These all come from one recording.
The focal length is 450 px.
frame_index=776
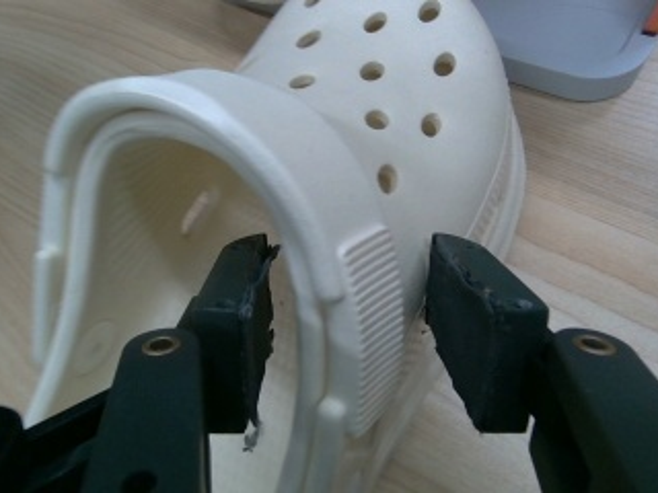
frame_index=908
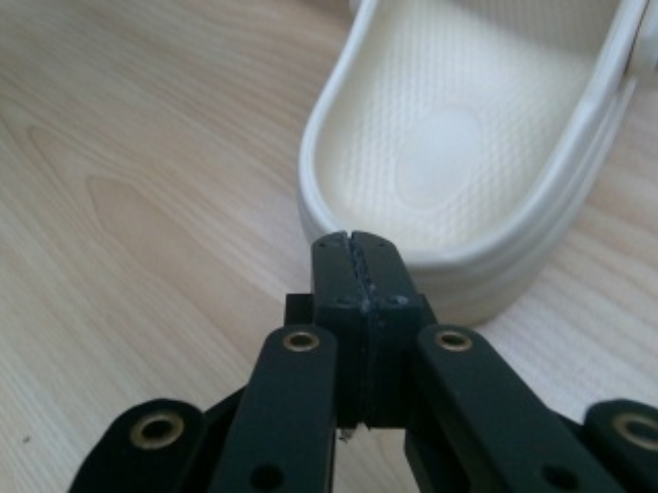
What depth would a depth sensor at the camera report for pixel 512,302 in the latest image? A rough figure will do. As far as I can tell, pixel 512,302 in the latest image is 16 centimetres from the camera.
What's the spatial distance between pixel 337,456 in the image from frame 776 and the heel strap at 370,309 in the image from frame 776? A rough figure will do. From pixel 337,456 in the image from frame 776 to the heel strap at 370,309 in the image from frame 776 it is 3 centimetres.
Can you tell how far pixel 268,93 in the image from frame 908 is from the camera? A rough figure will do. The picture puts pixel 268,93 in the image from frame 908 at a depth of 21 centimetres.
